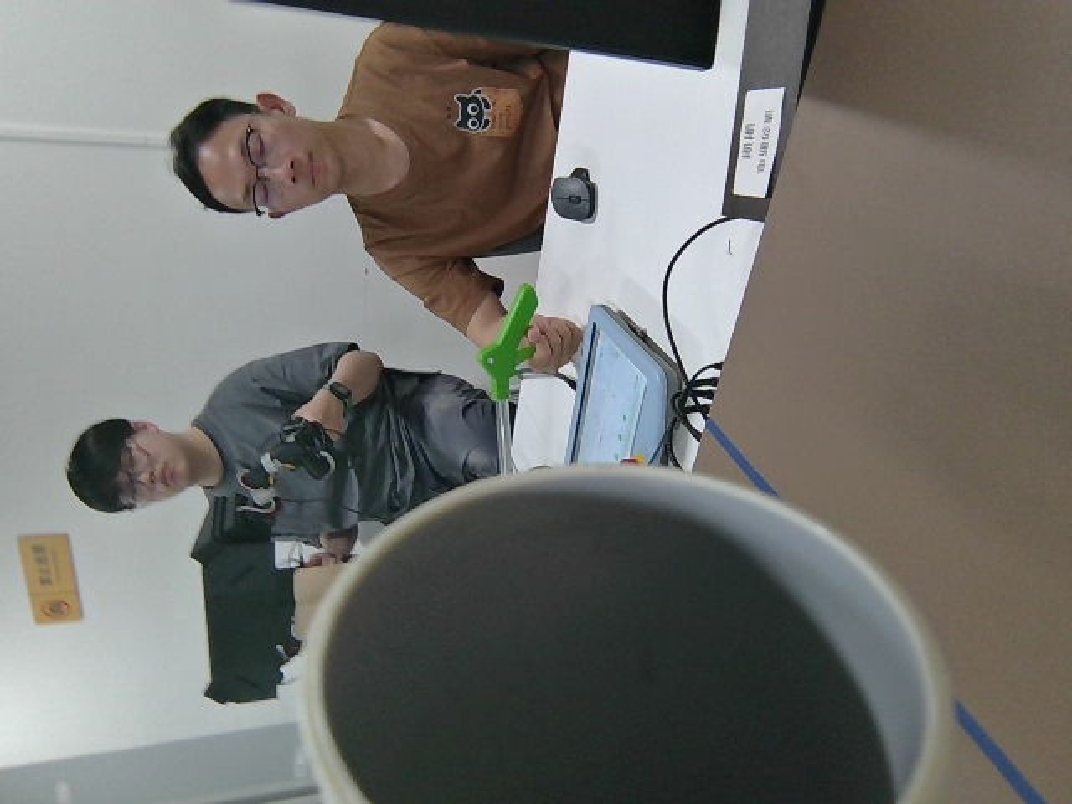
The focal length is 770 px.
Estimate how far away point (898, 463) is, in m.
0.439
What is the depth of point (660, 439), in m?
0.855
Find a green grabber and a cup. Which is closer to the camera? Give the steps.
Green grabber: pixel (505, 359), depth ≈ 106.9 cm
Cup: pixel (575, 632), depth ≈ 17.1 cm
Comparison: 17.1 < 106.9
Closer to the camera: cup
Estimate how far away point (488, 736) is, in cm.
16.1
